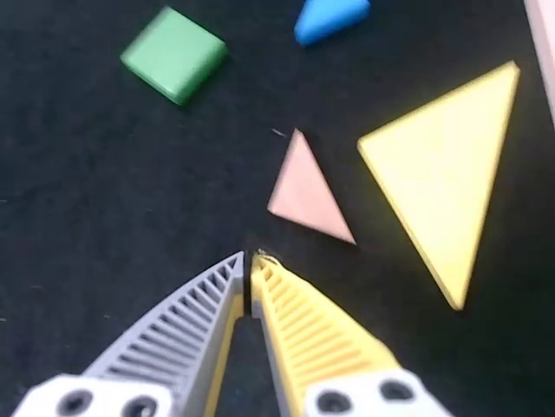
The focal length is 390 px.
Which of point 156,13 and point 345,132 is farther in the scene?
point 156,13

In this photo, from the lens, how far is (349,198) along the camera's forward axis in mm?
156

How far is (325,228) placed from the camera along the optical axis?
147 mm

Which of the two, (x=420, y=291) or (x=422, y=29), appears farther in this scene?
(x=422, y=29)

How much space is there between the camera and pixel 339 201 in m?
0.157

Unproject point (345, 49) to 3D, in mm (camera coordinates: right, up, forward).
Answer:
(34, 68, 174)

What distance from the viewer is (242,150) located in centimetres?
17.0

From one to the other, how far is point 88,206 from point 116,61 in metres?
0.073

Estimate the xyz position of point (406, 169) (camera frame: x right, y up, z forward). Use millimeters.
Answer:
(54, 13, 155)

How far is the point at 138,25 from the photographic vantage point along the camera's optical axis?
197 millimetres

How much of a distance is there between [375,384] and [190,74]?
0.477 feet

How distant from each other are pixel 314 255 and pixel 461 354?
60mm

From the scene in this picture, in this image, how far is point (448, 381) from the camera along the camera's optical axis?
134 millimetres

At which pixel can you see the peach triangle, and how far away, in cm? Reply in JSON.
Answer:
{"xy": [305, 194], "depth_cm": 15.2}

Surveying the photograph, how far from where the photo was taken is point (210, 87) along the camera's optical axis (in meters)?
0.181

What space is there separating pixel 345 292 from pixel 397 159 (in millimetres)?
56

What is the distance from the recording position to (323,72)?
173 millimetres

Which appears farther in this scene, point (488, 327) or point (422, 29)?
point (422, 29)
